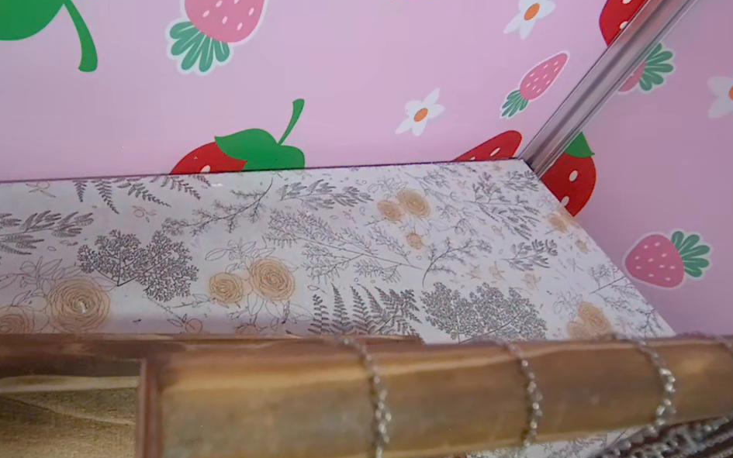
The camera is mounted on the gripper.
What's the depth to the spot at pixel [163, 363]? (Unit: meters) Answer in JSON.
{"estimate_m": 0.065}
Find the distance between the spot at pixel [492, 96] and the camera. (Unit: meters) Answer in JSON.
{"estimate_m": 0.630}
What is the depth value of the spot at pixel [398, 153]? (Unit: meters) Answer in JSON.
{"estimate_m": 0.616}
Find which of the spot at pixel [294, 44] and the spot at pixel [650, 303] lies farther from the camera. Answer in JSON.
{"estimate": "spot at pixel [650, 303]"}
What's the distance to the spot at pixel [271, 215] from the camera position? (Unit: meters) Answer in JSON.
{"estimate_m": 0.450}
Camera distance of the spot at pixel [212, 332]? (Unit: meters) Answer in JSON.
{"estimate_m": 0.354}
distance from the spot at pixel [212, 332] to the spot at pixel [294, 44]? (Unit: meters) Answer in JSON.
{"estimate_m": 0.226}
